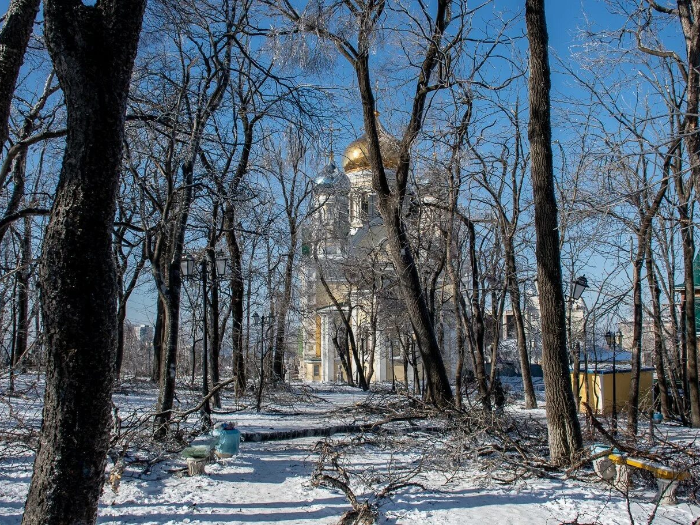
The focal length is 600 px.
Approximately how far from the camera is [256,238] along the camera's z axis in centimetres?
1244

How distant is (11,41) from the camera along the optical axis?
18.2 ft

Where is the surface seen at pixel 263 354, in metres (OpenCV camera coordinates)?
(-1.73, 1.84, 12.04)

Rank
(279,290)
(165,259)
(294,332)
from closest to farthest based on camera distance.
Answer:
(165,259), (279,290), (294,332)

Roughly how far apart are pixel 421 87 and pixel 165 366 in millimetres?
6581

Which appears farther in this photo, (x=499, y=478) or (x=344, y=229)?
(x=344, y=229)

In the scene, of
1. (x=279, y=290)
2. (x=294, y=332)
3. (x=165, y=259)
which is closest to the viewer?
(x=165, y=259)

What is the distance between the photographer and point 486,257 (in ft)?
47.2

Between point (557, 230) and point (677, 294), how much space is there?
17380 millimetres

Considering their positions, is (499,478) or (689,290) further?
(689,290)

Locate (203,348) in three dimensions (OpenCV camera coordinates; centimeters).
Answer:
(-323, 189, 1335)

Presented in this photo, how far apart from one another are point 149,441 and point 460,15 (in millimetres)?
8472

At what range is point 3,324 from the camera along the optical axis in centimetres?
1717

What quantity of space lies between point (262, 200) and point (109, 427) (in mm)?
6681

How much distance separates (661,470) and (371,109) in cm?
739

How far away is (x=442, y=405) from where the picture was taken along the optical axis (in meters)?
9.84

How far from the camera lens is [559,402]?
709 cm

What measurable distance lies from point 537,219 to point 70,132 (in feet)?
18.1

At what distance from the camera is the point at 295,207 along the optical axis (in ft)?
73.3

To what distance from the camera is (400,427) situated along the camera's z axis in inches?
384

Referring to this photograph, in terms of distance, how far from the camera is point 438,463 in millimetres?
7337

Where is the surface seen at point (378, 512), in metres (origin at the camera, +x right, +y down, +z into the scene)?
(0.27, 2.33, 5.61)
